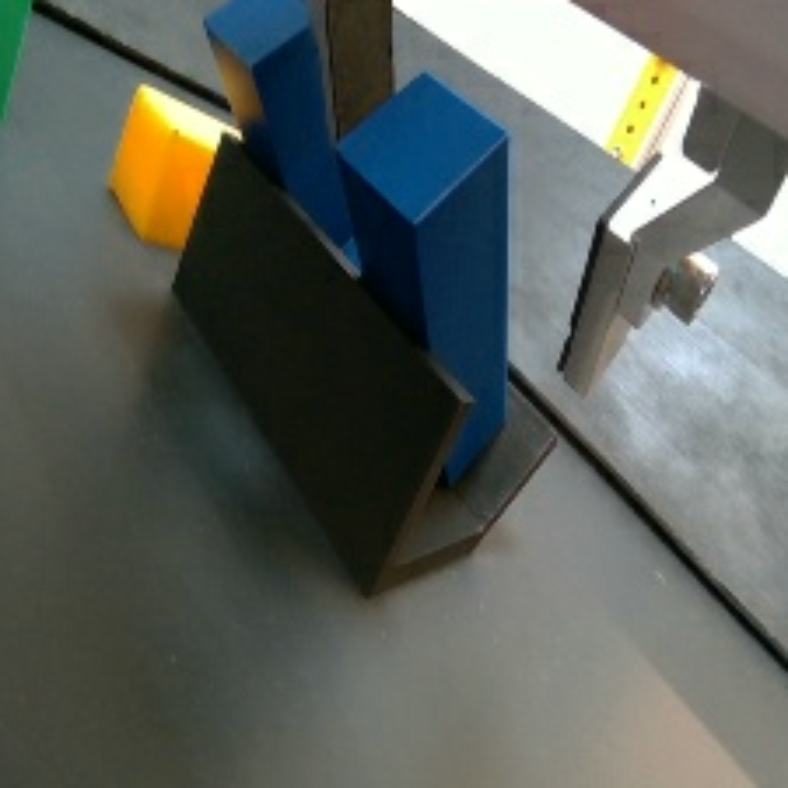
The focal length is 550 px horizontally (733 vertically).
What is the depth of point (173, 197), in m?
0.217
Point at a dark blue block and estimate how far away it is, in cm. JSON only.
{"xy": [425, 176], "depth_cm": 12.3}
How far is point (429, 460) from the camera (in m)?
0.135
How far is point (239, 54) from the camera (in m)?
0.155
